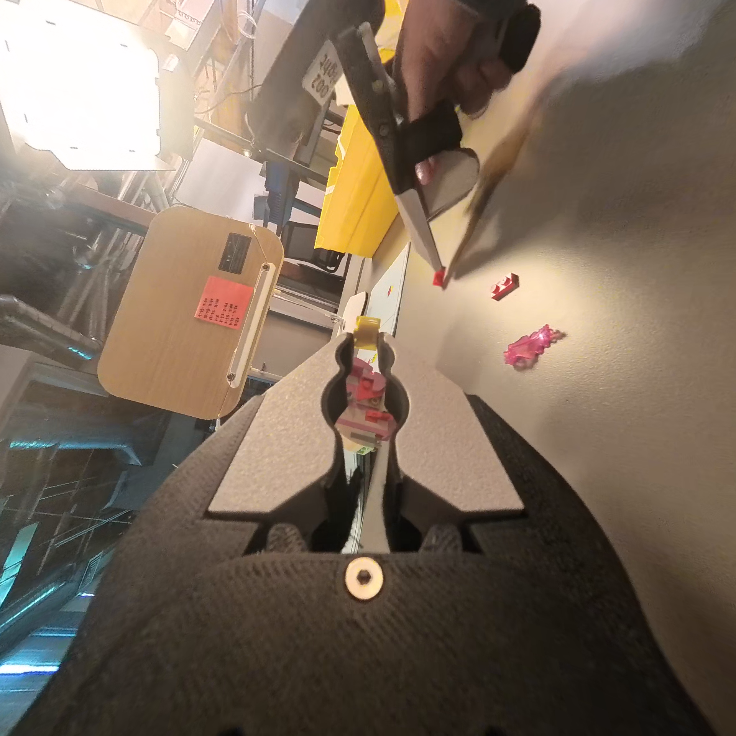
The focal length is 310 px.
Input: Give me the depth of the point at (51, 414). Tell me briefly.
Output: The camera is 3.299 m from the point at (51, 414).
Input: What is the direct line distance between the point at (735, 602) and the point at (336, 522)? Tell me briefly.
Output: My estimate is 0.252 m.
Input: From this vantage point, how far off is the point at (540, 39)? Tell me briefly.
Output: The point at (540, 39) sits about 0.220 m away.
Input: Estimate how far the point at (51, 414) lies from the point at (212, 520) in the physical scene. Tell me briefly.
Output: ~4.678 m
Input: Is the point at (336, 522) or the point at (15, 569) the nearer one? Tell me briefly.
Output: The point at (336, 522) is closer.
